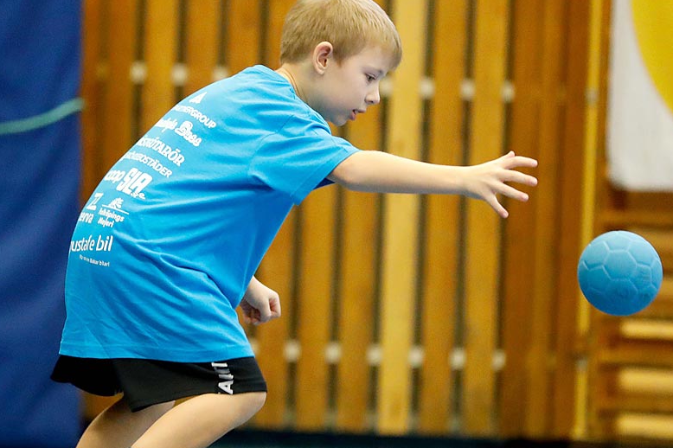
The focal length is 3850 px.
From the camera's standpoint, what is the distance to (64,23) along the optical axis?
1643cm

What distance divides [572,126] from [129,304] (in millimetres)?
9698

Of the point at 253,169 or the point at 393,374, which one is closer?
the point at 253,169

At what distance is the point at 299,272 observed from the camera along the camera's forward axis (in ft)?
58.0

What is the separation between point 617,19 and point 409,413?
7.00 feet

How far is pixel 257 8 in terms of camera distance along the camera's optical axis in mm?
17497

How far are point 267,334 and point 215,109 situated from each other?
8660 mm

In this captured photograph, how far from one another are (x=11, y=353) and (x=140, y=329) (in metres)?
7.39

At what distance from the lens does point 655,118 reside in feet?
59.2

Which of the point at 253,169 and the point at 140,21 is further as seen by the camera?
the point at 140,21

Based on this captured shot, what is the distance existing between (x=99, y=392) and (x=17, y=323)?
710 cm

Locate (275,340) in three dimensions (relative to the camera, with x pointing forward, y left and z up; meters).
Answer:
(17.48, 0.28, -0.53)

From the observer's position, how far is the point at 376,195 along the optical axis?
17.7 m

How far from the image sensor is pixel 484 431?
17916 mm

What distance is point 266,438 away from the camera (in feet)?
58.6

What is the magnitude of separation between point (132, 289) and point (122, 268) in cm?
5

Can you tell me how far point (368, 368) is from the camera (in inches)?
696

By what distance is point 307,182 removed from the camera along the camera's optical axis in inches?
333

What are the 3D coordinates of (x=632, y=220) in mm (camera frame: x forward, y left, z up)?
(18244, -1400, 19)

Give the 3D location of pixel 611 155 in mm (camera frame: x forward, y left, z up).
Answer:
(18158, -1293, 324)
